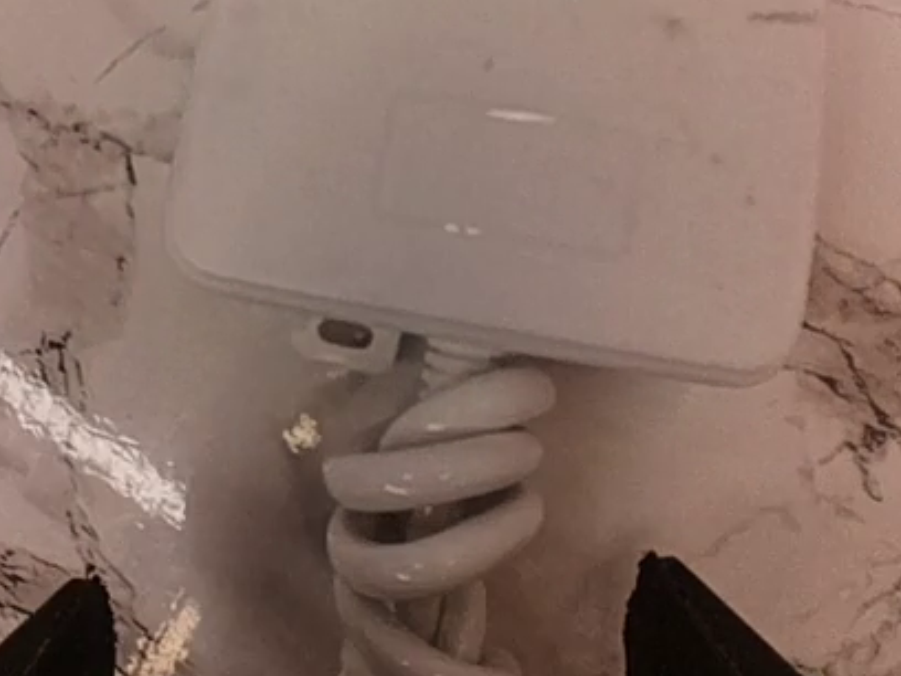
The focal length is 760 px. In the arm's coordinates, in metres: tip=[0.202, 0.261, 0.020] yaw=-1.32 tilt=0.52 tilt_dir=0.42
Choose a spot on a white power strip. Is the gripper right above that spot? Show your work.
White power strip: at (506, 107)
Going straight down, the gripper lands at: (361, 620)
Error right in the image ≈ 0.018 m
Error up in the image ≈ 0.065 m
Image right, in the arm's axes = (cos(yaw), sin(yaw)) = (cos(-1.32), sin(-1.32)) = (0.248, -0.969)
Image up, in the arm's axes = (-sin(yaw), cos(yaw)) = (0.969, 0.248)
Move = error right × image right + error up × image up = 0.018 × (0.248, -0.969) + 0.065 × (0.969, 0.248) = (0.067, -0.001) m
Target = tip + move = (0.202, 0.261) + (0.067, -0.001) = (0.269, 0.260) m
Distance to move = √(0.067² + (-0.001)²) = 0.067 m
Lined up (within 0.02 m)? 0.067 ≥ 0.02, so no
